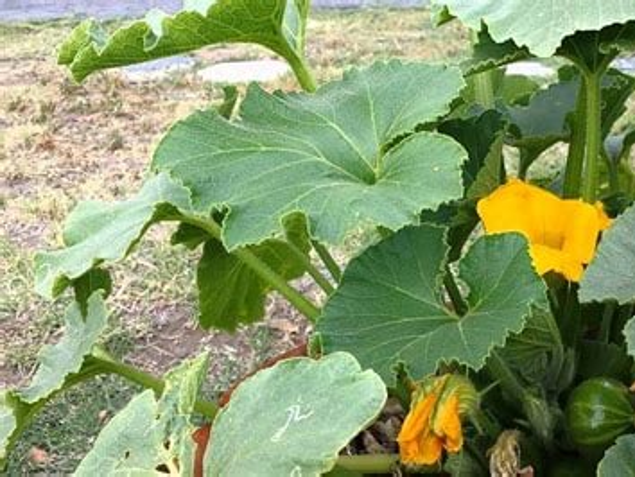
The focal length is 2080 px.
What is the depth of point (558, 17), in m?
1.648
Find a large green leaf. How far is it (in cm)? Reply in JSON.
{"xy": [323, 155], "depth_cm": 172.4}
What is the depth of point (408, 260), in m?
1.691
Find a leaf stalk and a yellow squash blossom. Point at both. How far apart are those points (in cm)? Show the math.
Leaf stalk: pixel (259, 268), depth ≈ 189.0 cm
Yellow squash blossom: pixel (546, 225), depth ≈ 178.7 cm
Gap across the image ≈ 25.8 cm
Depth gap = 189.0 − 178.7 = 10.3 cm
Distance = √(gap across the image² + depth gap²) = √(25.8² + 10.3²) = 27.8 cm
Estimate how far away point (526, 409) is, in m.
1.756
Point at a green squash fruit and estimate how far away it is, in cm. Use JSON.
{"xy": [598, 413], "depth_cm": 170.9}
